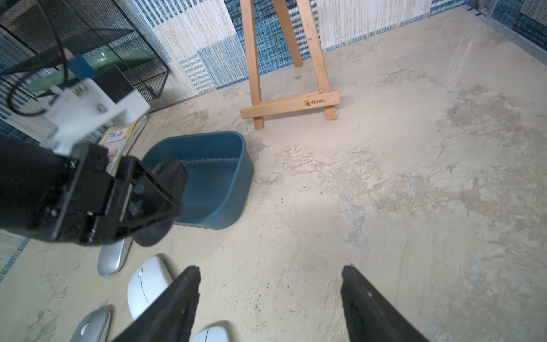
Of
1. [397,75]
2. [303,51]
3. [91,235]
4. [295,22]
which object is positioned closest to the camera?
[91,235]

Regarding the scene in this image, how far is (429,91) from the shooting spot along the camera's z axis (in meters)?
0.336

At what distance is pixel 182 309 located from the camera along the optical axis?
80 millimetres

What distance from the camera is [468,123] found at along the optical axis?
28.1 cm

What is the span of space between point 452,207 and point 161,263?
0.418m

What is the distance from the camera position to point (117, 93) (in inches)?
7.31

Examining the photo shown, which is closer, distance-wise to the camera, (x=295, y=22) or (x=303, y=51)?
(x=295, y=22)

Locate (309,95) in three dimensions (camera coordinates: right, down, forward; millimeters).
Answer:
(71, -123, 344)

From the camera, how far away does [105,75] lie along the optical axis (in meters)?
0.178

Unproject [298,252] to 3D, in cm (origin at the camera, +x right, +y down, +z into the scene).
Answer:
(3.8, 10.7, 26.5)

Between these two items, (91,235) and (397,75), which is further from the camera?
(397,75)

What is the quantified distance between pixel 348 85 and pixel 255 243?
1.161ft

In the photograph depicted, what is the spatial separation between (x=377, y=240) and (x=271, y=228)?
0.144m

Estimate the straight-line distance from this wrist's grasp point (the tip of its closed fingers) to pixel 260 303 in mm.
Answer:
189

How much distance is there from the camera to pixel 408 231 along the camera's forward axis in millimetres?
235

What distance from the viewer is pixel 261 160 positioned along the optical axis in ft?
1.251

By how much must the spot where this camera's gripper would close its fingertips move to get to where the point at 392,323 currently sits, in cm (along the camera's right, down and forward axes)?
(3.8, -0.5, -3.4)

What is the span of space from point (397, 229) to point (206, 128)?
453mm

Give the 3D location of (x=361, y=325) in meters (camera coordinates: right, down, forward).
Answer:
(0.037, 0.059, 0.078)

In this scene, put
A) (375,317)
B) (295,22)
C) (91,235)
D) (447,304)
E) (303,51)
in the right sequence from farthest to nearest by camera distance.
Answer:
(303,51) → (295,22) → (447,304) → (91,235) → (375,317)

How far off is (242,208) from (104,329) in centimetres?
26.2

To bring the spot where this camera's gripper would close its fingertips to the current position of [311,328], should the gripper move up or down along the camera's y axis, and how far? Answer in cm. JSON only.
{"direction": "down", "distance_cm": 11.7}

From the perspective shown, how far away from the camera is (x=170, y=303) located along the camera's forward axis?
7.1cm

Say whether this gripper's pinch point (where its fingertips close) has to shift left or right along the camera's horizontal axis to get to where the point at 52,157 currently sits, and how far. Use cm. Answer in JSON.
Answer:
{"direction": "left", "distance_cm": 16.2}

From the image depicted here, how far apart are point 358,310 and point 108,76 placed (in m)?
0.254

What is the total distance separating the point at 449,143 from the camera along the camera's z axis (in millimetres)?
276
